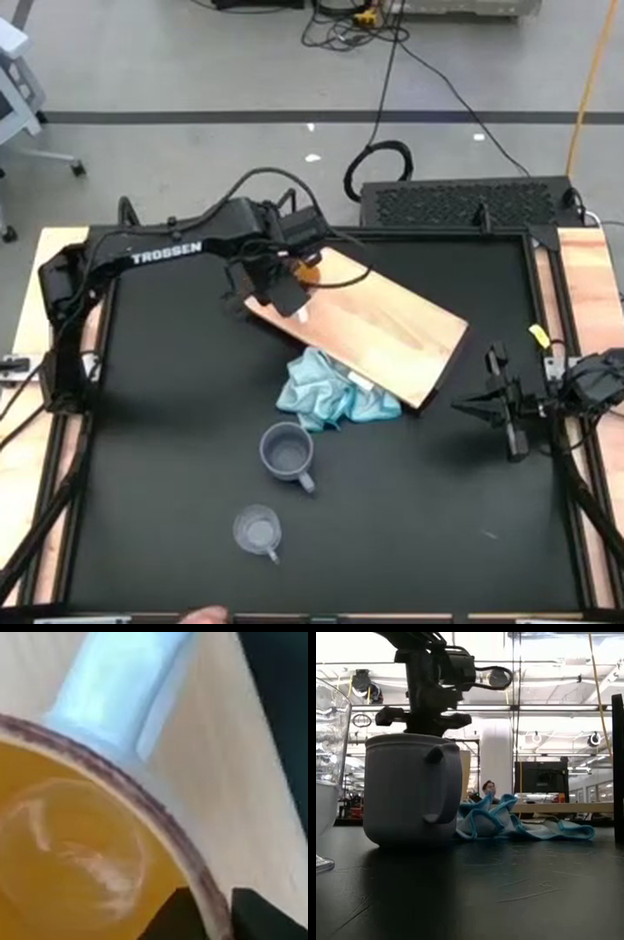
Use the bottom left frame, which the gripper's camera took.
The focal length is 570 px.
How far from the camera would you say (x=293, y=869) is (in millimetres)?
191

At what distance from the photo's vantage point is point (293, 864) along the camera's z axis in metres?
0.190

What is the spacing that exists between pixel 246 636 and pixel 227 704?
4.2cm

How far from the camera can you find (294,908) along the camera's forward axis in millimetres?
194

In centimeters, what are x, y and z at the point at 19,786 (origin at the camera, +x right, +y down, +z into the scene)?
(-3.5, 0.0, 15.0)

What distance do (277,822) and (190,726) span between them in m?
0.043

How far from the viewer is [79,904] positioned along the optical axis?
0.518ft

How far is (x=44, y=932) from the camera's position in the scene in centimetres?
15.7

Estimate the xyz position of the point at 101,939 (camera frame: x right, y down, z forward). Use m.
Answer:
(-0.014, 0.043, 0.155)

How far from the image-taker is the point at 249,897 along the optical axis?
0.327ft

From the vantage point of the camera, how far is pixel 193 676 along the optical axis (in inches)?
7.08

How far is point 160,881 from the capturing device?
0.153 m

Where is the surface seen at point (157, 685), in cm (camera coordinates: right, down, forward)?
(0.1, -1.9, 11.0)

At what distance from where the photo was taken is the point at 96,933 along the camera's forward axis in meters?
0.157
